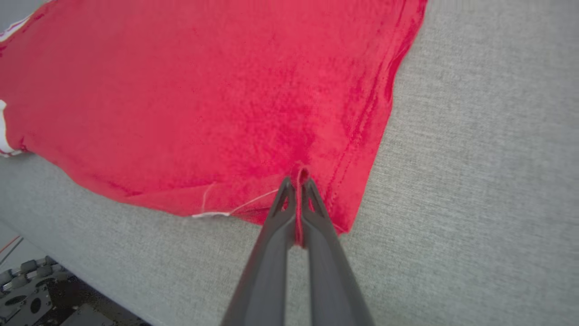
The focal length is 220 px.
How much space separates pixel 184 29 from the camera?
0.187m

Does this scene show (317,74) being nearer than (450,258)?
No

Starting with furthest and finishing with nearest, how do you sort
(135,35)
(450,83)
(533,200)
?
(135,35) → (450,83) → (533,200)

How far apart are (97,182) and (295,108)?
0.159m

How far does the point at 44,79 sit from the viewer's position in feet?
0.687

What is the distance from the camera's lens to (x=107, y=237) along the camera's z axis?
16.1 cm

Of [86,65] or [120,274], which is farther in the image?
[86,65]

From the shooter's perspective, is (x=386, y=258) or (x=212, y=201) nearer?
(x=386, y=258)

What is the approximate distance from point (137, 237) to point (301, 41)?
18.2 centimetres

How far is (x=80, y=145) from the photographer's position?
0.582 ft

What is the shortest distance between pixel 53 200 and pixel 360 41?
276 millimetres

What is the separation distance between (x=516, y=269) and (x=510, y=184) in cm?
4.3

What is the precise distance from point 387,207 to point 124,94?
8.49 inches

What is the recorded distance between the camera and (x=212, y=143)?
0.500 ft

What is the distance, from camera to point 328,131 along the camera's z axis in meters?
0.136

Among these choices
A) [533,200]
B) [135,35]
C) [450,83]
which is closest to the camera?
[533,200]

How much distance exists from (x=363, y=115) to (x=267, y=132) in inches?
2.41

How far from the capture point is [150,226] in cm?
15.3

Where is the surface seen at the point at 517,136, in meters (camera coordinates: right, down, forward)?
(0.129, -0.014, 0.119)

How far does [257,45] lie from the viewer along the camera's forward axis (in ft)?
0.547

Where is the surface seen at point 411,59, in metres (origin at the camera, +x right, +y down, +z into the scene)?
(0.081, -0.066, 0.143)

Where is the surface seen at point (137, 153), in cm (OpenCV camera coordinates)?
(-11.2, -0.6, 16.4)

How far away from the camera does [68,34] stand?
8.66 inches
